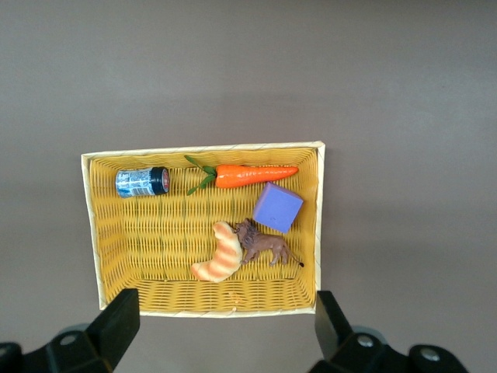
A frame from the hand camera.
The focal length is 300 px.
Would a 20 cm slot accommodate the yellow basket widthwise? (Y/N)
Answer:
N
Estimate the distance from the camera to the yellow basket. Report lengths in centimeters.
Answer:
50.9
